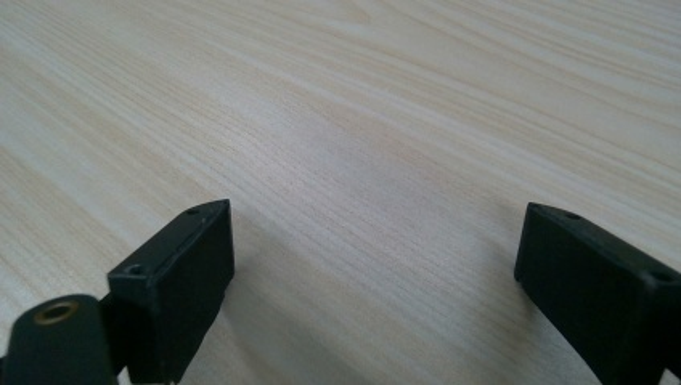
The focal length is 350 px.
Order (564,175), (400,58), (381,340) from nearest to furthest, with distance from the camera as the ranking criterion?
(381,340) → (564,175) → (400,58)

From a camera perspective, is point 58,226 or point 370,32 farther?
point 370,32

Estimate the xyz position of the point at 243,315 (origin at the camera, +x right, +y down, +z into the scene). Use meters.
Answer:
(-0.028, 0.035, 0.099)

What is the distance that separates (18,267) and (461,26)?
188 mm

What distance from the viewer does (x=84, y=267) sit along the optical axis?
106 mm

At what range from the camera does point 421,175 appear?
0.393 feet

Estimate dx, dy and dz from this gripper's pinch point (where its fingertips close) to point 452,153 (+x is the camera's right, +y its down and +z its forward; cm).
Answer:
(3.1, -2.0, 1.2)

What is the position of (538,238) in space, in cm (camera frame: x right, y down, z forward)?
(4.6, 1.1, 8.1)

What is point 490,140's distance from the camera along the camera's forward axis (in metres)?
0.13

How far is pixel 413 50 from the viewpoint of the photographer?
14.9 cm

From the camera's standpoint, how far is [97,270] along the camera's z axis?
0.10m

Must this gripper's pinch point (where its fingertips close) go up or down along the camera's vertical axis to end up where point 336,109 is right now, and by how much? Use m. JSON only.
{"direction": "up", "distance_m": 0.038}

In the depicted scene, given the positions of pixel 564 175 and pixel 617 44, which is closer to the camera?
pixel 564 175

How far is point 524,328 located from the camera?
0.319 feet

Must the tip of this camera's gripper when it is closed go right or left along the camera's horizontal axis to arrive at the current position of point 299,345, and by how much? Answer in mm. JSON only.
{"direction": "left", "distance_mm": 20}

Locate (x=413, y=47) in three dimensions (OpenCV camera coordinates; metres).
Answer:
(0.032, -0.062, 0.150)

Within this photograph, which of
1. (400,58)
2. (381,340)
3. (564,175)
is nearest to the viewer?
(381,340)

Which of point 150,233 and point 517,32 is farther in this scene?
point 517,32

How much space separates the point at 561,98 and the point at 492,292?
0.281ft

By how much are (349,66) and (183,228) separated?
0.10 metres

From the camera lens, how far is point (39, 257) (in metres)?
0.11

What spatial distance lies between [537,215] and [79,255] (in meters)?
0.13

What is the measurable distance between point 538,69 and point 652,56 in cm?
5.0

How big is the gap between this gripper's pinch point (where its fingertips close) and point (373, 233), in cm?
0.7

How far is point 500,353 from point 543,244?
0.04 meters

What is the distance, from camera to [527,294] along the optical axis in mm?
99

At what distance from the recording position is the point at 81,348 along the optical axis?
44 mm
